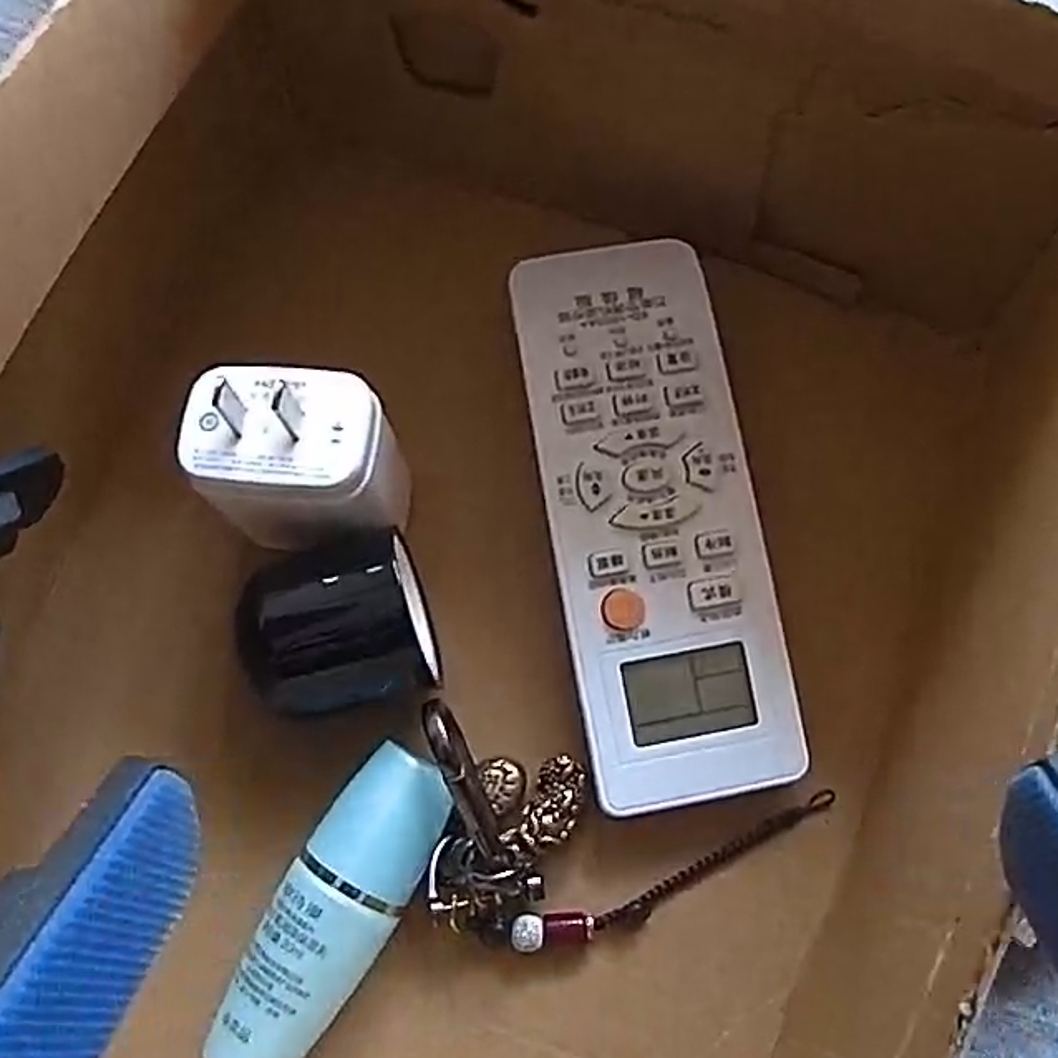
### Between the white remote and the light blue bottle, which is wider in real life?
the white remote

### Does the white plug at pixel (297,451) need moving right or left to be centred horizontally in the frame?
right

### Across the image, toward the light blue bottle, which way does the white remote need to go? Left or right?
left

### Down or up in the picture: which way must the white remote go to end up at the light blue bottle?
down

